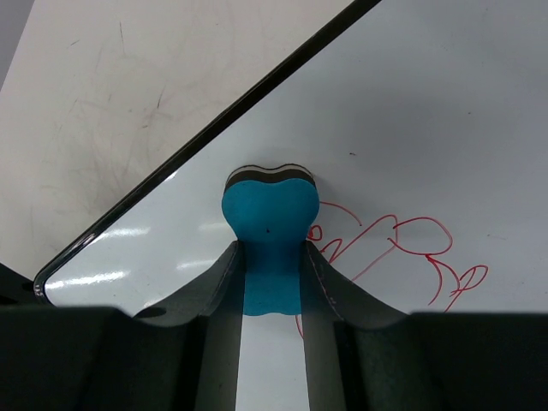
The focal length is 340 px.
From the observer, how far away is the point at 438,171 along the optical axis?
15.7 cm

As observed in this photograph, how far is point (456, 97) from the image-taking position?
0.142 meters

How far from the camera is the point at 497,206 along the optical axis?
167 millimetres

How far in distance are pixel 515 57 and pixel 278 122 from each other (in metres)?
0.100

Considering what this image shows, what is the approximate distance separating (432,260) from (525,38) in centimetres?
10.8

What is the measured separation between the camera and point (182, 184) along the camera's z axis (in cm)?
15.3

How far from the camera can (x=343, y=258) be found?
7.01 inches

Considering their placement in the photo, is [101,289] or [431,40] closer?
[431,40]

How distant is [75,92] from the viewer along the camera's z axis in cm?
40.0

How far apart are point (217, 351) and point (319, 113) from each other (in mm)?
105

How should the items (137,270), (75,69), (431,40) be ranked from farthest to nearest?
(75,69) > (137,270) > (431,40)

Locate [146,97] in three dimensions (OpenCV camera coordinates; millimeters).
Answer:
(-140, -123, 362)

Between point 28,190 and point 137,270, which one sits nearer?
point 137,270

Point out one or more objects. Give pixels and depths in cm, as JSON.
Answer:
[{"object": "scuffed white table", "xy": [111, 95], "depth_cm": 37.9}, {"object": "red doodle", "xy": [402, 243], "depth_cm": 17.5}, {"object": "board", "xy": [428, 111], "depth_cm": 14.4}, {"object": "blue eraser", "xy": [267, 227], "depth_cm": 13.8}]

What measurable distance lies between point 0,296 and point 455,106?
0.843 feet

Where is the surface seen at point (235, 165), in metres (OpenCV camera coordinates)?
(-0.018, -0.020, 0.150)

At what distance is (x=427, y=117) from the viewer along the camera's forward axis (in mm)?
145

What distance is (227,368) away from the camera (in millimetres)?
84
